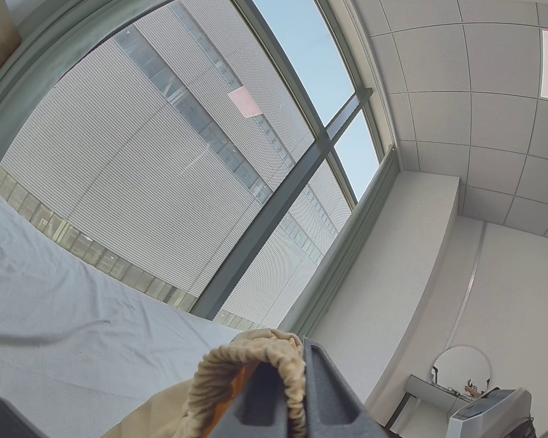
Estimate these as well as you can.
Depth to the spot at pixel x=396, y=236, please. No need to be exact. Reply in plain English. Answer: It's roughly 7 feet from the lens.
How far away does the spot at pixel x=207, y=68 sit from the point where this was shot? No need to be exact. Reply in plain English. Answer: Approximately 4 feet.
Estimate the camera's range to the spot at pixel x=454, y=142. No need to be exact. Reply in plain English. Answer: Around 6 feet.
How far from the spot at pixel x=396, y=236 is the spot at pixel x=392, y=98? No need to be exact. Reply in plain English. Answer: roughly 5 feet
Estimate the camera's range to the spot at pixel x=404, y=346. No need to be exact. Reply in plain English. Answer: That's 6 feet.
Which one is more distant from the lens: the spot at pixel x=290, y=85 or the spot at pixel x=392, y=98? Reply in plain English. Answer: That's the spot at pixel x=392, y=98.
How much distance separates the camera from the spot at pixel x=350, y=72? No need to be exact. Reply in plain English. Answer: Maybe 6 feet.
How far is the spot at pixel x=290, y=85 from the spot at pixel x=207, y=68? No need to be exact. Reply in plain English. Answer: Best guess: 2 feet.
